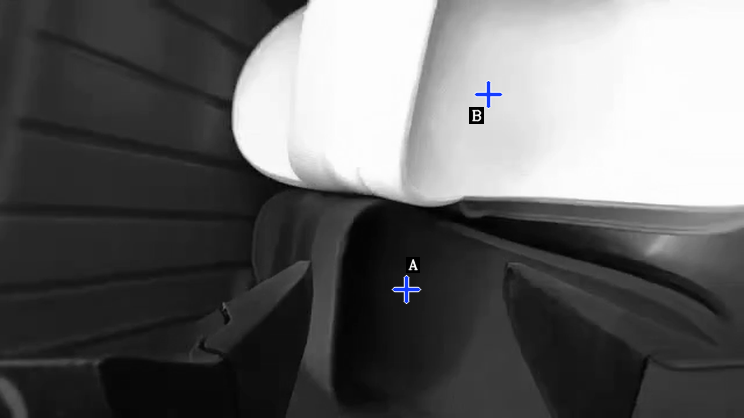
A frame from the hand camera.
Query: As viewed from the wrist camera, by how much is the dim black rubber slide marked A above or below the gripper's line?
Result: 5.7 centimetres down
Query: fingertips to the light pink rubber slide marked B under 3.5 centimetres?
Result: no
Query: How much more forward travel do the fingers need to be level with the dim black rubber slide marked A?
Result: 8.7 centimetres
